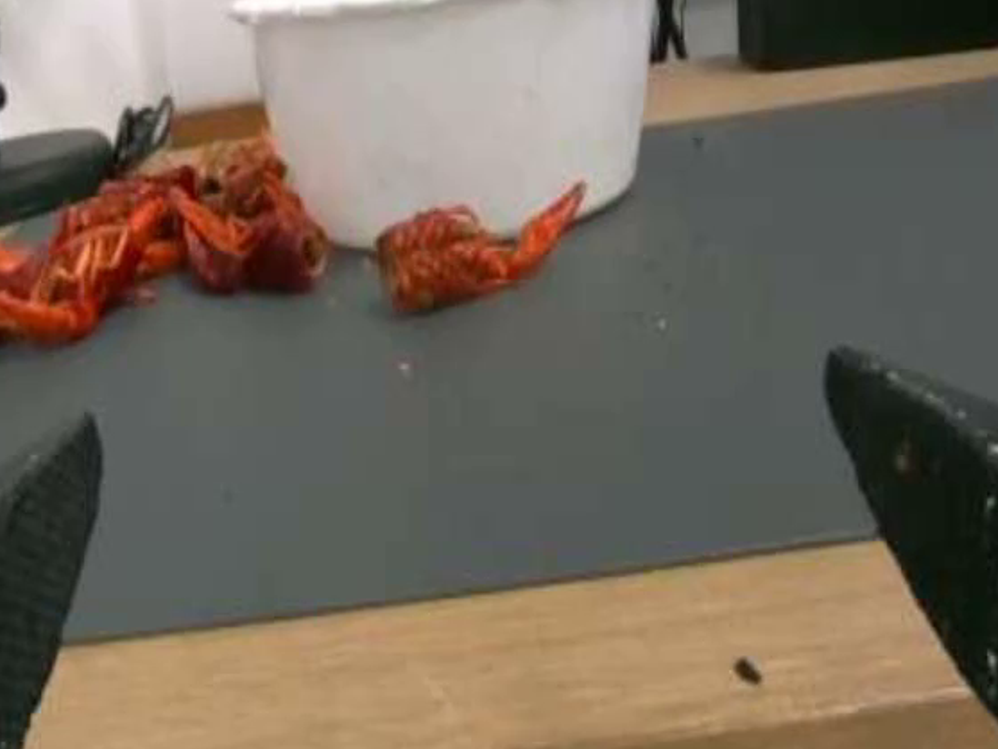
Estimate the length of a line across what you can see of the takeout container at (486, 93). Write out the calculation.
Real size ~ 18.0 cm
Edge pixels: (271, 126), (646, 70)
Size in pixels = sqrt((646 - 271)**2 + (126 - 70)**2) = 379 px
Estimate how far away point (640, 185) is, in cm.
45.0
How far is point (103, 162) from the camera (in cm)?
63.0
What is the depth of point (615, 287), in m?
0.342
